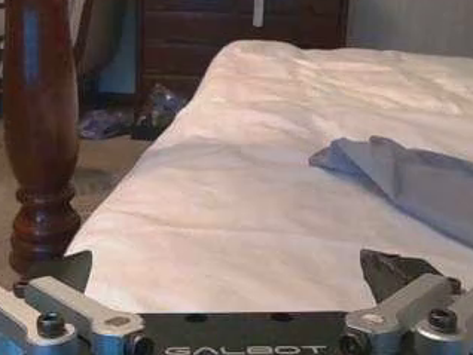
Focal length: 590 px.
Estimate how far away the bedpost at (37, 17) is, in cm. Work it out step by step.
Physical size ~ 7.4 cm
Edges: (7, 19), (68, 16)
Size in pixels = sqrt((68 - 7)**2 + (19 - 16)**2) = 61 px
Distance = focal length * physical size / size in pixels = 590 * 7.4 / 61 = 71.6 cm
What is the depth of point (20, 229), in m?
0.783
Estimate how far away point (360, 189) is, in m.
0.535
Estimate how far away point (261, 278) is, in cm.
35.8
